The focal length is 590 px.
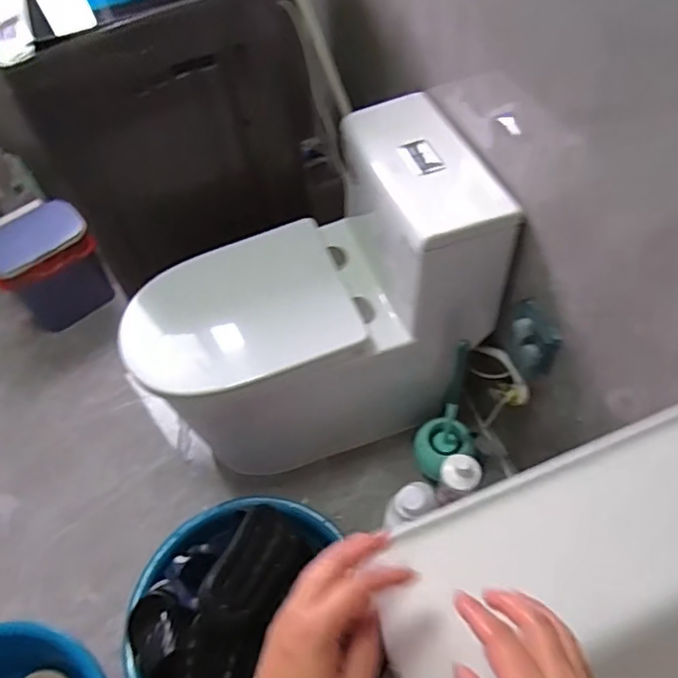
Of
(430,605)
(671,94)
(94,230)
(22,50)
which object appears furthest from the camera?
(94,230)

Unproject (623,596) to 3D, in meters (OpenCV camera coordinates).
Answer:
(0.232, 0.209, 0.480)

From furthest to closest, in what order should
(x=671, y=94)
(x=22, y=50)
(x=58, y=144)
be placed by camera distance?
(x=58, y=144) > (x=22, y=50) > (x=671, y=94)

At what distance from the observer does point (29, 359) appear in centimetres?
168.6

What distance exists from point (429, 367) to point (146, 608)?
714 mm

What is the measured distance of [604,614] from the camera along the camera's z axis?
1.571 feet

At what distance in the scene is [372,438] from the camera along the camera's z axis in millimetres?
1365

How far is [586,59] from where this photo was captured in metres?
0.697

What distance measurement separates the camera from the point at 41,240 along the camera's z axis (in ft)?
5.206

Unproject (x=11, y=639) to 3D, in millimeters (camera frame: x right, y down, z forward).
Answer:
(-618, 568, 1113)

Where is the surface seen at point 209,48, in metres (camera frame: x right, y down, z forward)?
(-0.245, -0.552, 1.119)

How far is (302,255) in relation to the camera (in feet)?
4.312

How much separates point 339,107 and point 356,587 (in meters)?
1.115

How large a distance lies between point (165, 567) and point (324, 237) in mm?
750

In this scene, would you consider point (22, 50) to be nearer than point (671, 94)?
No

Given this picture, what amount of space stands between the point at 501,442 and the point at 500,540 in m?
0.909

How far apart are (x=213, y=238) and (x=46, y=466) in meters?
0.721

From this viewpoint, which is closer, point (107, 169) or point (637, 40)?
point (637, 40)

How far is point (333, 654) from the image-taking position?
373 mm

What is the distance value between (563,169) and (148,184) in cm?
86.2

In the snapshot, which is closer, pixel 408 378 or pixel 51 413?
pixel 408 378

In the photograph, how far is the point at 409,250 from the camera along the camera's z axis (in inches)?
39.36

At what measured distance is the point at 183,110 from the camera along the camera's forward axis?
1.192 m
